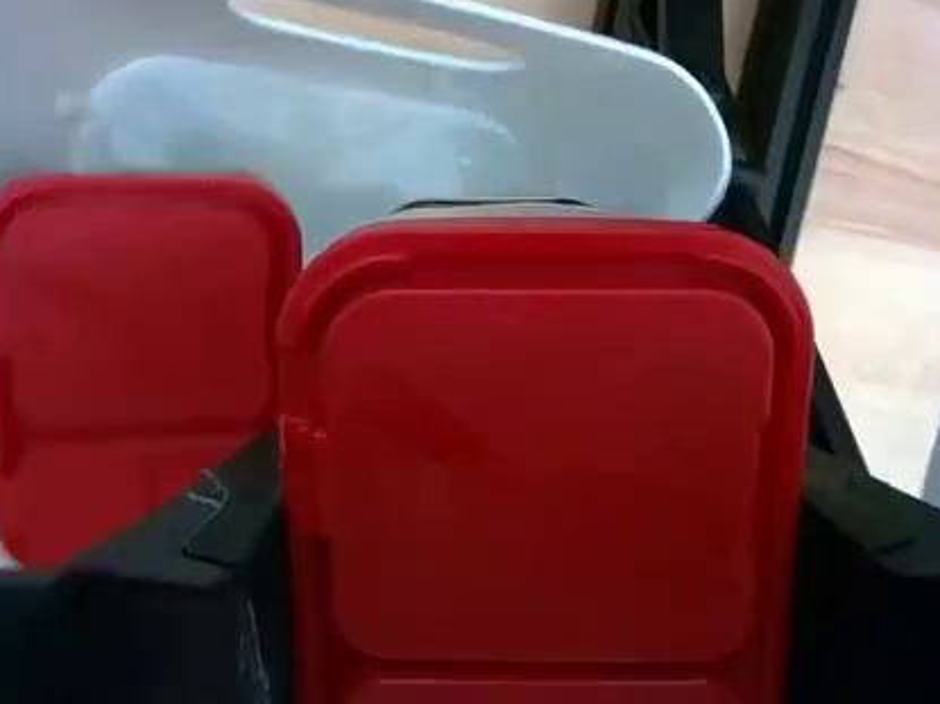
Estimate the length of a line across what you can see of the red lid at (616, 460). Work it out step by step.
Actual size ≈ 4.9 cm
Endpoints: (286, 460), (800, 460)
Size in the image = 800 − 286 = 514 px
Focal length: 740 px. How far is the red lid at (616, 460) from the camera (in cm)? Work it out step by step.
Distance from the camera = focal length × actual size / size in the image = 740 × 4.9 / 514 = 7.1 cm
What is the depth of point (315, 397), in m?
0.069
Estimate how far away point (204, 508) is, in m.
0.067
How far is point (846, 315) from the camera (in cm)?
27.0
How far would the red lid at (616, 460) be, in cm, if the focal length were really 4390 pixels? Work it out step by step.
Distance from the camera = focal length × actual size / size in the image = 4390 × 4.9 / 514 = 41.9 cm
